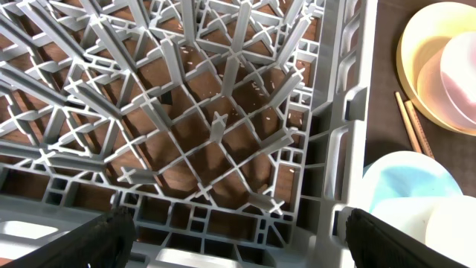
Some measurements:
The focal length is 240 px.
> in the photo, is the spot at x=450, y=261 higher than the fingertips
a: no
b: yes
a
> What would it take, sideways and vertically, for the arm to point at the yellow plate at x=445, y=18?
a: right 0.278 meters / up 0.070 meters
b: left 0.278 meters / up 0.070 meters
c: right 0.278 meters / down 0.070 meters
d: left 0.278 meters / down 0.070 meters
a
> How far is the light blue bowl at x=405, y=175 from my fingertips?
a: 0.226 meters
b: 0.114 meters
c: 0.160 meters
a
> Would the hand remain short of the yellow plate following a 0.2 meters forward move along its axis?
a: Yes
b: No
a
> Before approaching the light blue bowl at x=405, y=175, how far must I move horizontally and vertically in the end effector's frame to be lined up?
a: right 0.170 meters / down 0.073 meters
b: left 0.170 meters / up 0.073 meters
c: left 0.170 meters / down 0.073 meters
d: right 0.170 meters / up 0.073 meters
a
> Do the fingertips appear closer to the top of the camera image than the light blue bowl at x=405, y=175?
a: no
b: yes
a
